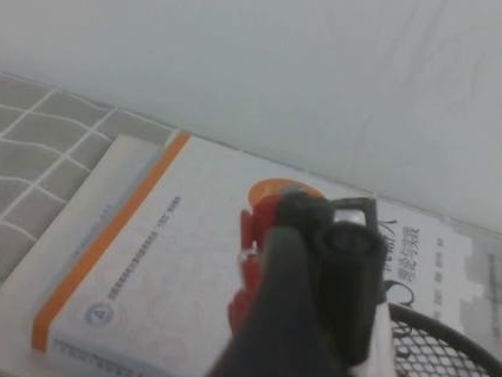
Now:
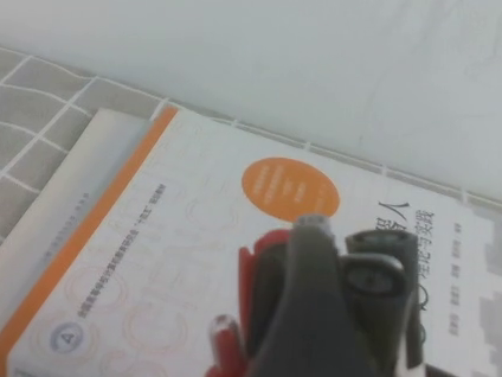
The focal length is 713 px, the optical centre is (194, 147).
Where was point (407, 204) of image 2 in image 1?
[395, 221]
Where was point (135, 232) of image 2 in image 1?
[155, 234]
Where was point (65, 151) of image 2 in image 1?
[89, 169]
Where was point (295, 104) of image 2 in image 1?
[295, 136]
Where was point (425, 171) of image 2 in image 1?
[412, 199]
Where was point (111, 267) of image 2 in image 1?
[136, 261]
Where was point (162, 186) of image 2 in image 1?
[178, 198]
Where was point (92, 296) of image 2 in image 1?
[120, 283]
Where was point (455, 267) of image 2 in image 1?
[438, 274]
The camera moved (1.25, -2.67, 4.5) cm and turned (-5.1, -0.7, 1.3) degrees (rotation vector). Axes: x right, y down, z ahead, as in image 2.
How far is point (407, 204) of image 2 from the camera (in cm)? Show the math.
In image 1: (395, 221)
Lens distortion: small
Corrected for the turn = (395, 221) rotated by (5.1, 0.7, -1.3) degrees = (404, 153)
Parallax in y = 153 - 204 = -51 px
Pixels from centre = 153 - 147 = 6 px
Depth = (focal length * move down - pixels from centre * move ahead) / parallax = (713 * (-2.67) - 6 * 4.5) / (-51) = (-1903.71 - 27) / (-51) = -1930.71 / (-51) = 37.9 cm
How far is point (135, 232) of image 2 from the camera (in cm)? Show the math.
In image 1: (155, 234)
Lens distortion: small
Corrected for the turn = (155, 234) rotated by (5.1, 0.7, -1.3) degrees = (165, 171)
Parallax in y = 171 - 232 = -61 px
Pixels from centre = 171 - 147 = 24 px
Depth = (focal length * move down - pixels from centre * move ahead) / parallax = (713 * (-2.67) - 24 * 4.5) / (-61) = (-1903.71 - 108) / (-61) = -2011.71 / (-61) = 33.0 cm
